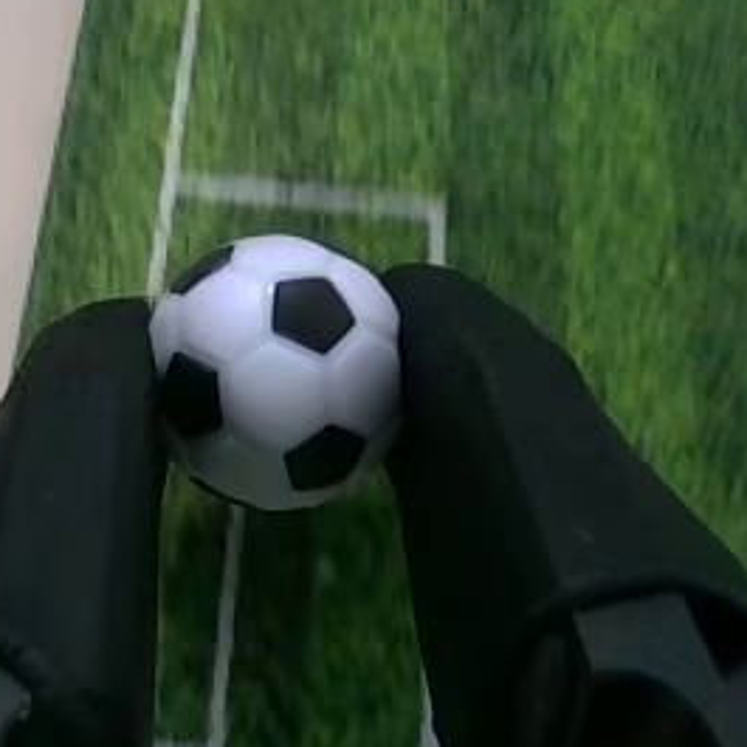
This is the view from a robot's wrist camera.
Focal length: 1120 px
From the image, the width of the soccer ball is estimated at 19 millimetres.
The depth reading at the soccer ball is 83 millimetres.
